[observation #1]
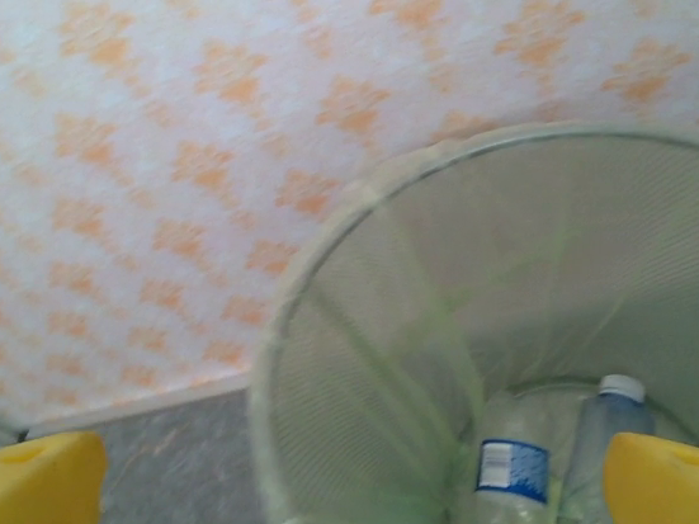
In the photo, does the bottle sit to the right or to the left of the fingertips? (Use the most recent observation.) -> Right
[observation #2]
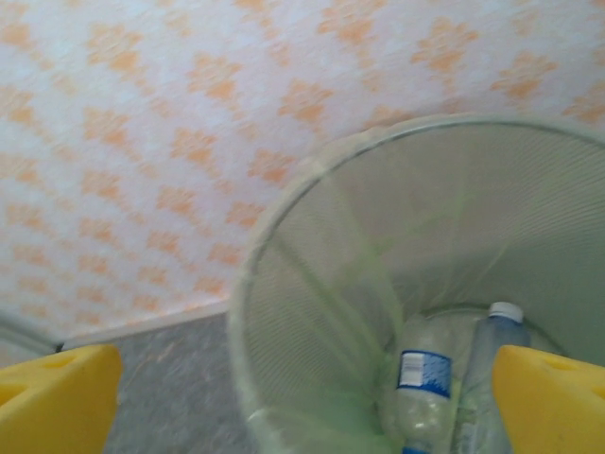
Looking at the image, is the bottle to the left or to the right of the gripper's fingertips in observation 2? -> Right
